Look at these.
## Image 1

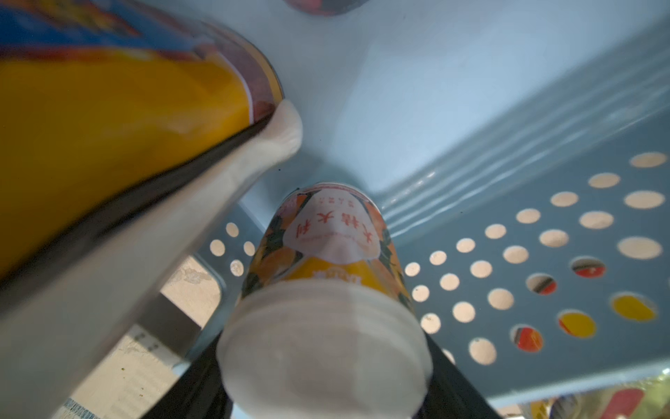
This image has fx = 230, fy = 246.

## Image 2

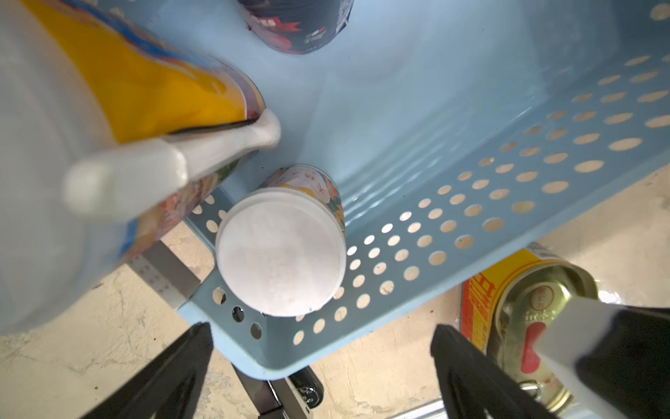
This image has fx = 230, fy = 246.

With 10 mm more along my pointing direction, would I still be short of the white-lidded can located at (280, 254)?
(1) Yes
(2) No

1

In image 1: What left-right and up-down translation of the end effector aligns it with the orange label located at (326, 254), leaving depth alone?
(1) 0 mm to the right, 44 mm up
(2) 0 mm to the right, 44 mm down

1

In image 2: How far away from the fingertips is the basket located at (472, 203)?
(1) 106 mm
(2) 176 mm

1

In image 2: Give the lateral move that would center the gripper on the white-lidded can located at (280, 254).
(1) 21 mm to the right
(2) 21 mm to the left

2

